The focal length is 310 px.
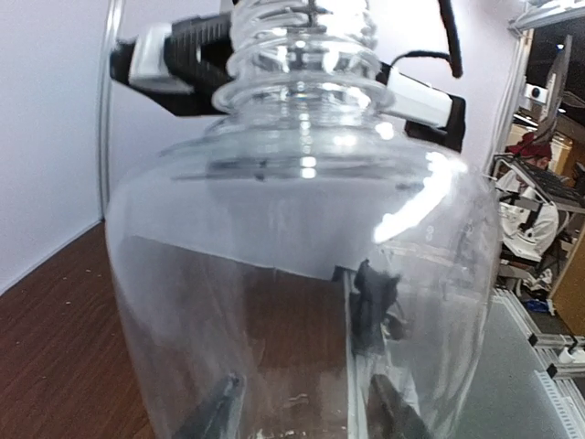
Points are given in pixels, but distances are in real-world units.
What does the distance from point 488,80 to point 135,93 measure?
883 mm

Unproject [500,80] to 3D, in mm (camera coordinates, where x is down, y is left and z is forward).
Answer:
(-351, -477, 569)

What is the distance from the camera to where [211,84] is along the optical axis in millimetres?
127

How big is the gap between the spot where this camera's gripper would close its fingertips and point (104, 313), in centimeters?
53.9

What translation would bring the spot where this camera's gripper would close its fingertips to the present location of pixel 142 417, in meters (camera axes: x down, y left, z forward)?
(0.204, 0.216, 0.234)

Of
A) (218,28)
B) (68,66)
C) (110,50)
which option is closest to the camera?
(218,28)

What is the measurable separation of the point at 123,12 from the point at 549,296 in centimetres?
350.3

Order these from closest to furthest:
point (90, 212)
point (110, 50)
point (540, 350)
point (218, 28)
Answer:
1. point (218, 28)
2. point (540, 350)
3. point (110, 50)
4. point (90, 212)

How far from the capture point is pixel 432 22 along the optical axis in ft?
1.779

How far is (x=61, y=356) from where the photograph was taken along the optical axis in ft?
1.196

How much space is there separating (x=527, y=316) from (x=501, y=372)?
0.323 m

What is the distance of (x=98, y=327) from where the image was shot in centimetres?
44.4

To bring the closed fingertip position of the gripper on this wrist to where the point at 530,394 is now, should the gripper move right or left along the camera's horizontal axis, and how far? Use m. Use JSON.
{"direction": "right", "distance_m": 0.470}

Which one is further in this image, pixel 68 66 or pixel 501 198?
pixel 501 198

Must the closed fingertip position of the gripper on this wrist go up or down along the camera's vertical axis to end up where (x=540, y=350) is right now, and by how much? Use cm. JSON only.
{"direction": "down", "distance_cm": 25.4}

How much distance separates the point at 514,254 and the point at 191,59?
136.1 centimetres

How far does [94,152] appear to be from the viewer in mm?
711

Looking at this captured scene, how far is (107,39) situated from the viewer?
599mm

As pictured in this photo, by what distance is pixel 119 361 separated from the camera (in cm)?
39.8

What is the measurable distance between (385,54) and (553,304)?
288.9 cm

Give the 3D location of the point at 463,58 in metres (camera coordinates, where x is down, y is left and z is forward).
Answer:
(-0.389, -0.375, 0.564)

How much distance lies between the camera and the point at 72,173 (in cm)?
63.7

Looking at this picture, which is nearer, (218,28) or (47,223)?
(218,28)

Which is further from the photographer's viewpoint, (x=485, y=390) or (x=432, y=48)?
(x=432, y=48)

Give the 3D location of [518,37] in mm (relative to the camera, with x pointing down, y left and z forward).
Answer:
(-458, -522, 508)

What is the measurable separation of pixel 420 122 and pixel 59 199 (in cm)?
80.2

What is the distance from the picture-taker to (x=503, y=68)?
1.821 ft
